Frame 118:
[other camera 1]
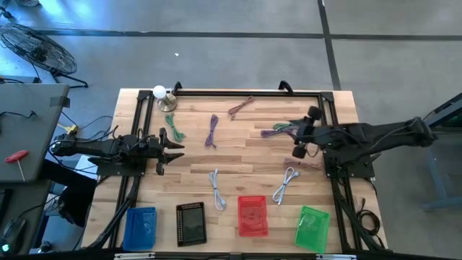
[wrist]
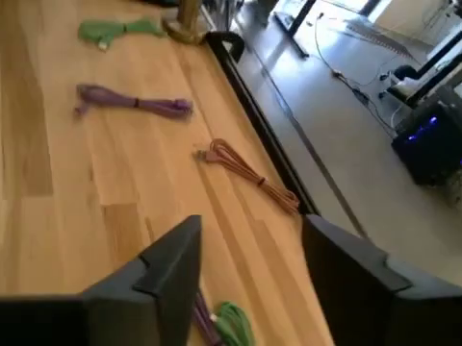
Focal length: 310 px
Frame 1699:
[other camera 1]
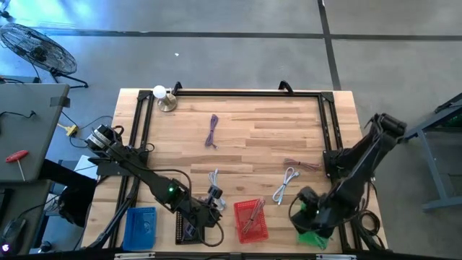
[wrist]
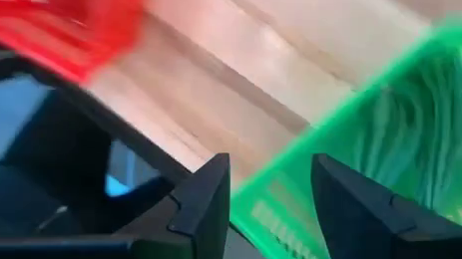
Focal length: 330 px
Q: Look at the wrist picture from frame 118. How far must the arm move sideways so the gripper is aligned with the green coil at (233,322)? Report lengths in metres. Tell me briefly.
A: Looks like 0.004 metres to the left.
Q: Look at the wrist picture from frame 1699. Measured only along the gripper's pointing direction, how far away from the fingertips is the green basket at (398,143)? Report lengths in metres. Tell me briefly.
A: About 0.077 metres.
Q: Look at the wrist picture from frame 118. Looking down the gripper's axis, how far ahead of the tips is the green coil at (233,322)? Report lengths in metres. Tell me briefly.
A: 0.150 metres ahead.
